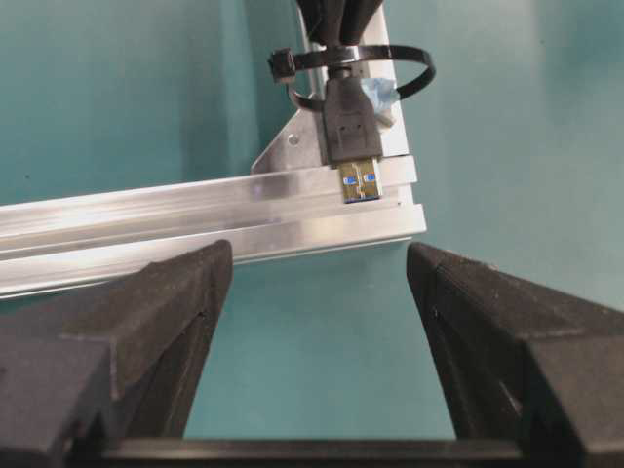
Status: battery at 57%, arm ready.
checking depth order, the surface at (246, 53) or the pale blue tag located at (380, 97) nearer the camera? The pale blue tag located at (380, 97)
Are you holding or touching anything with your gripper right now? No, my gripper's fingers are open with nothing between them.
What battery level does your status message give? The status message gives a battery level of 57%.
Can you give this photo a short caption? A black cable with a USB connector hangs in front of a metal frame on a teal surface.
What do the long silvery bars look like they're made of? They look like they're made of metal, probably aluminium.
